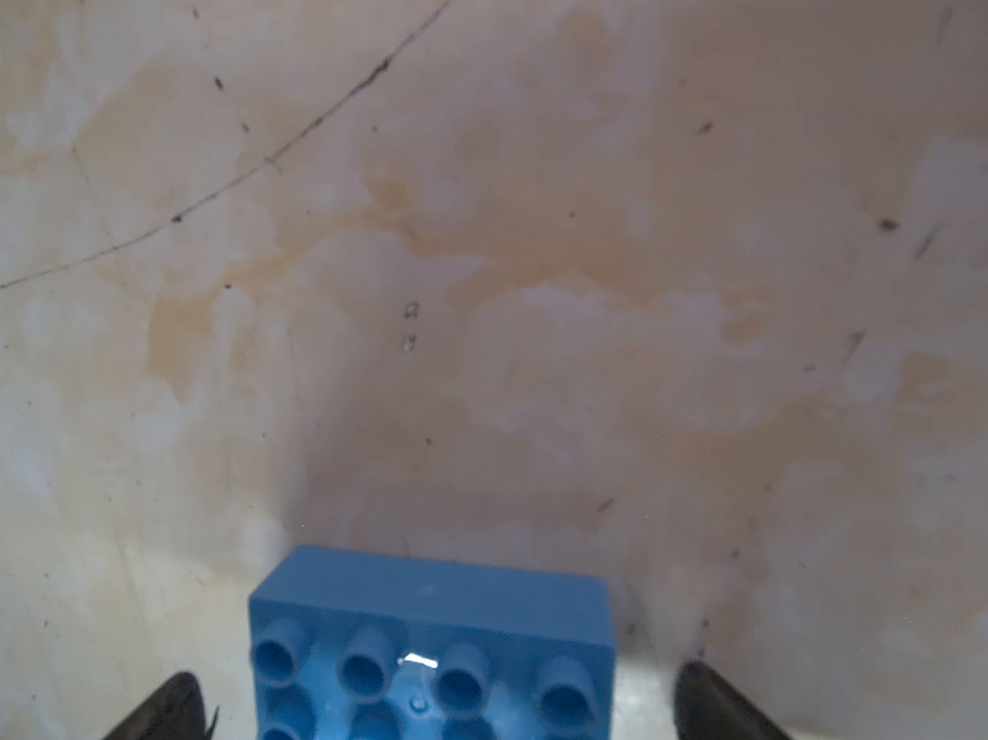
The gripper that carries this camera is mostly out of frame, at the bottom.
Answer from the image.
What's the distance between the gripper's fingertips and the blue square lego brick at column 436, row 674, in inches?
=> 0.6 in.
